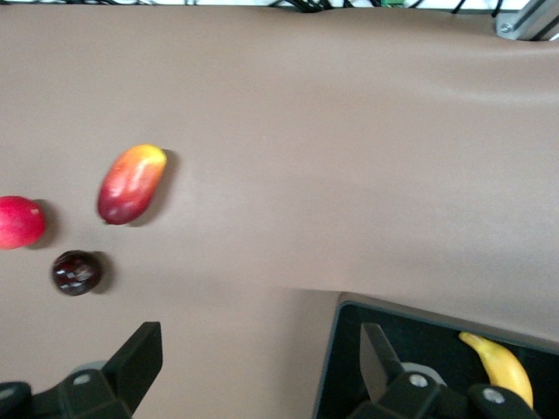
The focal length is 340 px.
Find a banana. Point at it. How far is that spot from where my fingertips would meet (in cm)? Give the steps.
Where the fingertips would meet: at (261, 341), depth: about 16.4 cm
Banana: at (505, 371), depth: about 38.6 cm
Ahead = object depth - fingertip depth = 38.6 - 16.4 = 22.2 cm
Right of the fingertips: about 26.7 cm
Down from the fingertips: about 12.0 cm
Total distance = sqrt(ahead^2 + right^2 + down^2) = sqrt(22.2^2 + 26.7^2 + 12.0^2) = 36.7 cm
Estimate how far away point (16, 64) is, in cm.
52.1
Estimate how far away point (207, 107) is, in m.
0.482
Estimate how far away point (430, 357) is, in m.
0.431
